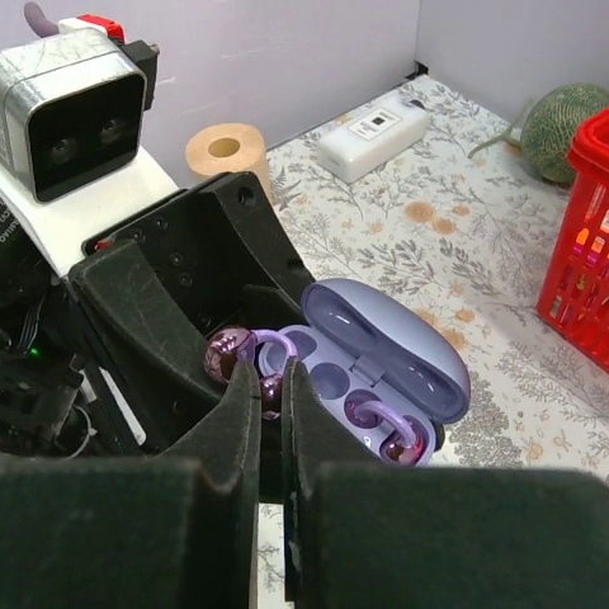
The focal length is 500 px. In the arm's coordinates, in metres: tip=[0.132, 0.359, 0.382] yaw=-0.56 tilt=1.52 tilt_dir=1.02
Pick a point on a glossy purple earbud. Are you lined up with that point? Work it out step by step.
Glossy purple earbud: at (232, 345)
Spot straight below the gripper: (323, 577)
Error right in the picture: about -0.013 m
Error up in the picture: about 0.010 m
Picture right, in the arm's axes = (cos(yaw), sin(yaw)) = (cos(-0.56), sin(-0.56)) = (0.847, -0.531)
Picture up, in the arm's axes = (-sin(yaw), cos(yaw)) = (0.531, 0.847)
Move = error right * picture right + error up * picture up = -0.013 * (0.847, -0.531) + 0.010 * (0.531, 0.847) = (-0.006, 0.015) m
Target = tip + move = (0.132, 0.359) + (-0.006, 0.015) = (0.126, 0.374) m
Distance to move = sqrt((-0.006)^2 + 0.015^2) = 0.016 m
Lined up (within 0.02 m)? 0.016 < 0.02, so yes
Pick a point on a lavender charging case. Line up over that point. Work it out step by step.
Lavender charging case: at (364, 349)
Spot straight below the gripper: (323, 577)
Error right in the picture: about 0.028 m
Error up in the picture: about 0.012 m
Picture right, in the arm's axes = (cos(yaw), sin(yaw)) = (cos(-0.56), sin(-0.56)) = (0.847, -0.531)
Picture up, in the arm's axes = (-sin(yaw), cos(yaw)) = (0.531, 0.847)
Move = error right * picture right + error up * picture up = 0.028 * (0.847, -0.531) + 0.012 * (0.531, 0.847) = (0.030, -0.005) m
Target = tip + move = (0.132, 0.359) + (0.030, -0.005) = (0.162, 0.354) m
Distance to move = sqrt(0.030^2 + (-0.005)^2) = 0.030 m
Lined up before the move (within 0.02 m)? 0.030 >= 0.02, so no
